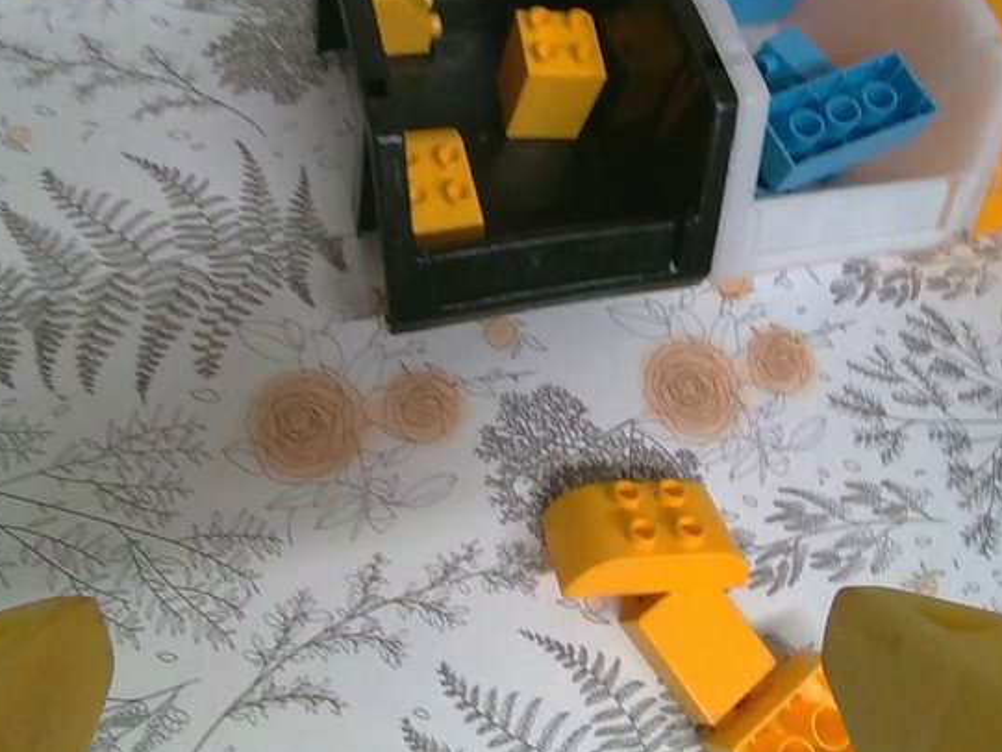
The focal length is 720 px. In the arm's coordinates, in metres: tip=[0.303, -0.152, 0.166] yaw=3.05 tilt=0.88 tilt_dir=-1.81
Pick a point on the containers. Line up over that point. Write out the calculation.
Containers: at (539, 258)
Going straight down, the gripper lands at: (383, 656)
Error right in the image ≈ 0.046 m
Error up in the image ≈ 0.123 m
Image right, in the arm's axes = (cos(yaw), sin(yaw)) = (cos(3.05), sin(3.05)) = (-0.996, 0.091)
Image up, in the arm's axes = (-sin(yaw), cos(yaw)) = (-0.091, -0.996)
Move = error right × image right + error up × image up = 0.046 × (-0.996, 0.091) + 0.123 × (-0.091, -0.996) = (-0.057, -0.118) m
Target = tip + move = (0.303, -0.152) + (-0.057, -0.118) = (0.246, -0.270) m
Length of the move = √((-0.057)² + (-0.118)²) = 0.131 m
Already lined up (within 0.02 m)? 0.131 ≥ 0.02, so no
